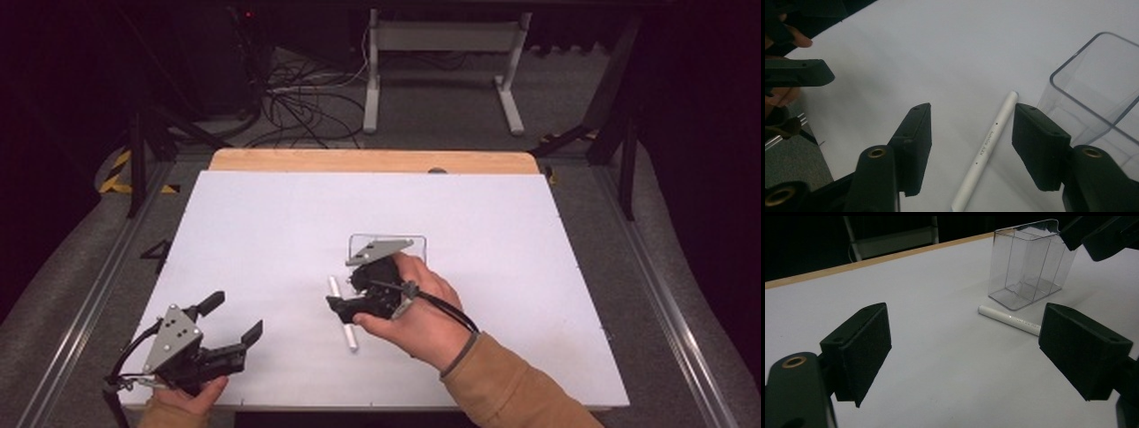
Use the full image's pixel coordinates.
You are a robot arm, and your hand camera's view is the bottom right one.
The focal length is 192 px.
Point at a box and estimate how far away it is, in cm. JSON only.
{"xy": [1029, 259], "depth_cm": 24.5}
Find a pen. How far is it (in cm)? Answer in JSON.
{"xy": [1009, 320], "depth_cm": 25.8}
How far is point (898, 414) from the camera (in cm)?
16.8
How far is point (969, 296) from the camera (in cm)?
33.1
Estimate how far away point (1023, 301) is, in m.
0.291
